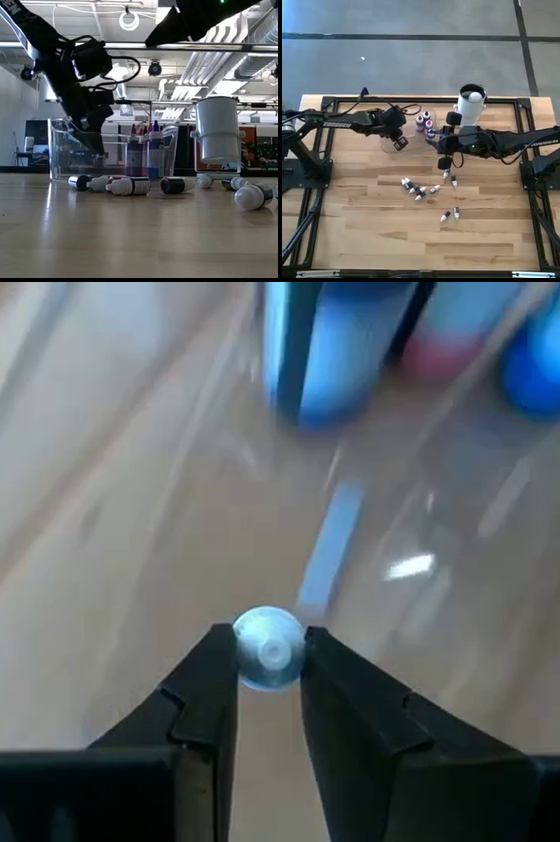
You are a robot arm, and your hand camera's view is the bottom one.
whats the distance to the small white-capped food-coloring bottle located at 271,651 from the gripper fingers
Answer in mm. Return JSON. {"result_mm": 13}
